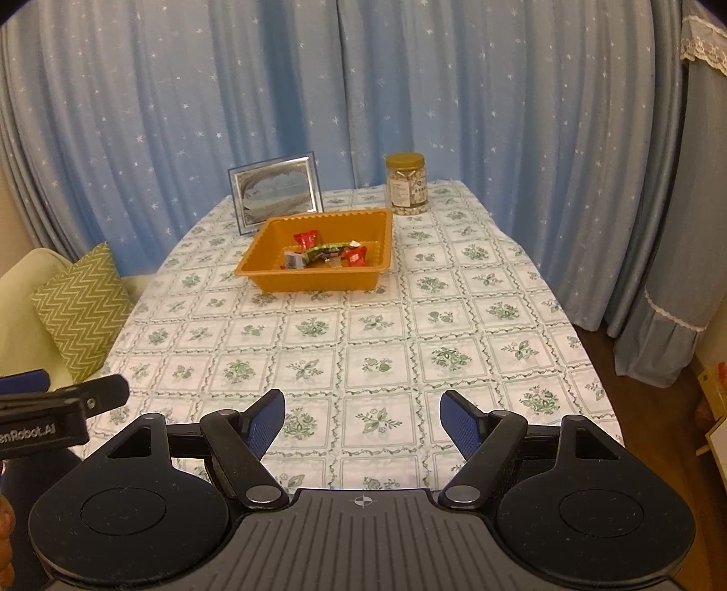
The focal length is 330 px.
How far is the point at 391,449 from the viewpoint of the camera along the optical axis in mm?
353

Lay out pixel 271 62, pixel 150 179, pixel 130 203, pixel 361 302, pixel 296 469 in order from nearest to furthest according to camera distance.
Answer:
pixel 296 469 → pixel 361 302 → pixel 271 62 → pixel 150 179 → pixel 130 203

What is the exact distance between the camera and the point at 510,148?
0.963m

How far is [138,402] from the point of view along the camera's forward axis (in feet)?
1.410

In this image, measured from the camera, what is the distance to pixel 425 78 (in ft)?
2.604

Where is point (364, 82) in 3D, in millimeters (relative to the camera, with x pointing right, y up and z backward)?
(4, 659, -803)

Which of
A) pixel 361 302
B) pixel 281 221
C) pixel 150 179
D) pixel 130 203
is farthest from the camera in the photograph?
pixel 130 203

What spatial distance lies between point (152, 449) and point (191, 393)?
0.435m

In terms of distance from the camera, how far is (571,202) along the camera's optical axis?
107.6cm

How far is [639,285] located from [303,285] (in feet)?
4.643

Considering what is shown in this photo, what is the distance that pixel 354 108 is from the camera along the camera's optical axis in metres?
0.852

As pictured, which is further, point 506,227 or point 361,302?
point 506,227

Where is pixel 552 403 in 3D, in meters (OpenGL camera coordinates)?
(0.232, -0.109, -0.360)

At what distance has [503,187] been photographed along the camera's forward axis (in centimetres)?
105.7

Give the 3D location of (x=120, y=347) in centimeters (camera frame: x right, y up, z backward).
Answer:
(-46.7, -6.3, -53.1)

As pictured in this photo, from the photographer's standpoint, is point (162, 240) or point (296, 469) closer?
point (296, 469)

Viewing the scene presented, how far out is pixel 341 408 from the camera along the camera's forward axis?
40.6 centimetres

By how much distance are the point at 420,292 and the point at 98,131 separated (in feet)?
4.195

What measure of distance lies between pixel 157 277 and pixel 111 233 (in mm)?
697

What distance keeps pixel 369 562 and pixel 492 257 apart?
25.39 inches

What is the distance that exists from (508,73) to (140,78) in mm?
1185

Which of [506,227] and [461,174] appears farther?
[506,227]

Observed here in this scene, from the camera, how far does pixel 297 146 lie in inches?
38.67
